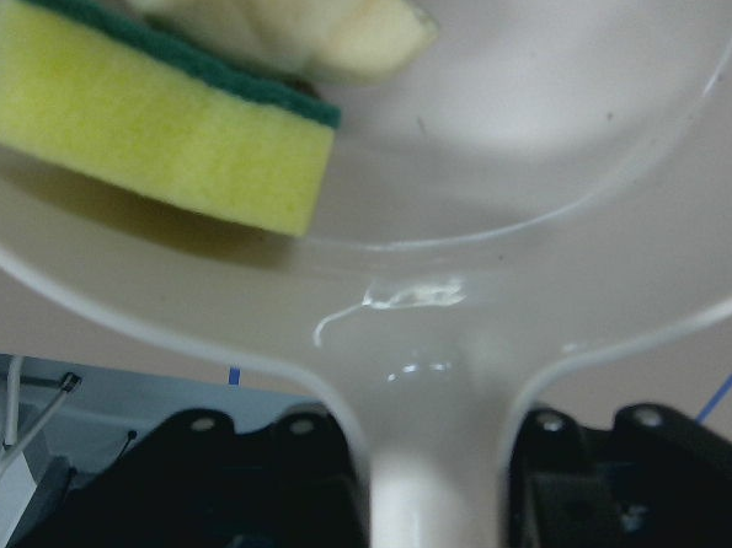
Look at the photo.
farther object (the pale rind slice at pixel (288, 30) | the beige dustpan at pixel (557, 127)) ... beige dustpan
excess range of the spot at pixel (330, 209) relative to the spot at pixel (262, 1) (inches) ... 1.3
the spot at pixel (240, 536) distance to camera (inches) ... 4.2
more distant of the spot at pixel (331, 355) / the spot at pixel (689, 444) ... spot at pixel (331, 355)
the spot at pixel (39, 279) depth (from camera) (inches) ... 4.8
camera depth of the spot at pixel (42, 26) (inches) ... 5.0
